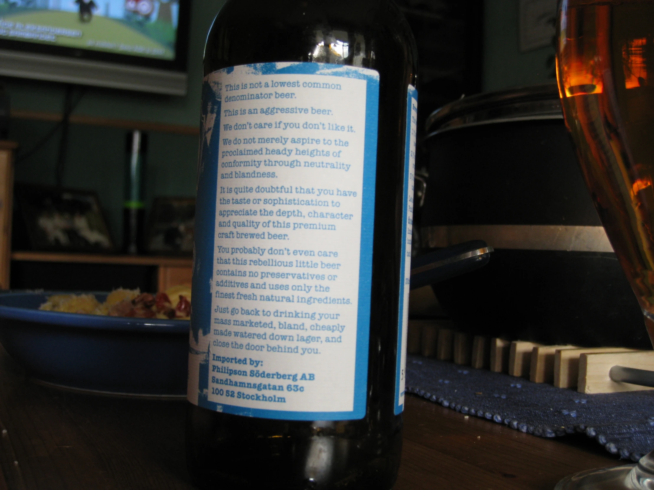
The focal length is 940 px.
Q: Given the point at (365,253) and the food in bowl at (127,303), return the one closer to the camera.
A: The point at (365,253).
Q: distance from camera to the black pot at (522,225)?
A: 70.8 cm.
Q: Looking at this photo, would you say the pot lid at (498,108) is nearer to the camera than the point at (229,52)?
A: Nope.
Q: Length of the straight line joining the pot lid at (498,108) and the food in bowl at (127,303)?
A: 31.6 cm.
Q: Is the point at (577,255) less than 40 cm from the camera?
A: Nope.
